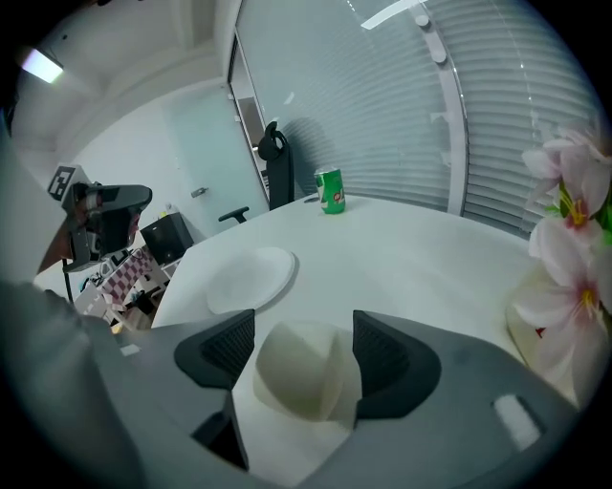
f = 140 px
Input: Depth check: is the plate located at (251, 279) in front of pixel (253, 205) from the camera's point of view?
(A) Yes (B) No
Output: A
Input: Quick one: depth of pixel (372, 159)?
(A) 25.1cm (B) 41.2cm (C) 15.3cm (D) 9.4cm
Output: B
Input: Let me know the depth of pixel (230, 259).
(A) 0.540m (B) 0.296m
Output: B
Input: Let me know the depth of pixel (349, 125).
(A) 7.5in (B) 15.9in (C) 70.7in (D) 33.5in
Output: B
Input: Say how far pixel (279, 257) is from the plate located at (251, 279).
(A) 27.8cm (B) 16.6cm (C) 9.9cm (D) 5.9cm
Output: D
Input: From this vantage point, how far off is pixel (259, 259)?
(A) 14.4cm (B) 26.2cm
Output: B
